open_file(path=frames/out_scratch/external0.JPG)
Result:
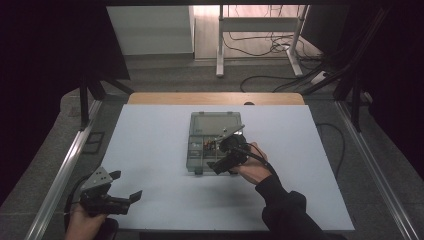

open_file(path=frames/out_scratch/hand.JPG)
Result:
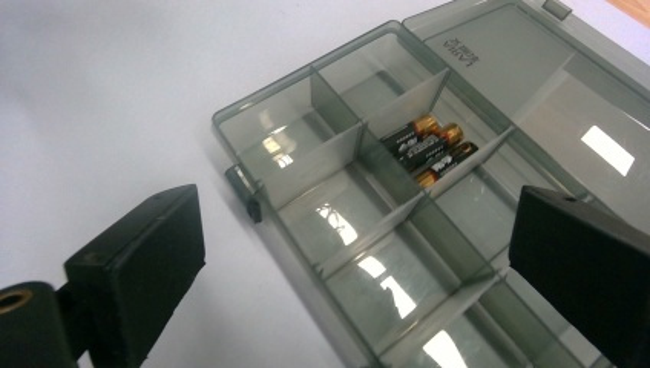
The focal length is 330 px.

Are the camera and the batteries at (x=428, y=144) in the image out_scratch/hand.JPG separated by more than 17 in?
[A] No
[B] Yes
A
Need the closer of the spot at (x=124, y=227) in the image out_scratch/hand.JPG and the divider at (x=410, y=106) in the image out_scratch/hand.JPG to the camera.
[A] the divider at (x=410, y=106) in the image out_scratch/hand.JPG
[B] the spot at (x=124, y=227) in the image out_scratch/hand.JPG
B
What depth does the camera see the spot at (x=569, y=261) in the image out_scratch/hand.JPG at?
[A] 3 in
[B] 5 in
A
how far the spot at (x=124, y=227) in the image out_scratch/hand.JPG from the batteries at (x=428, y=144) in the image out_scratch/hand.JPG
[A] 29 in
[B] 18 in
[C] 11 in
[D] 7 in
D
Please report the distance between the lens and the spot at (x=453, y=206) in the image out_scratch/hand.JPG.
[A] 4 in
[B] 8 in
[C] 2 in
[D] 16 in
B
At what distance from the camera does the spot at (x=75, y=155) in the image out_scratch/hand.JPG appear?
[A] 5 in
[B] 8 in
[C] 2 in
B
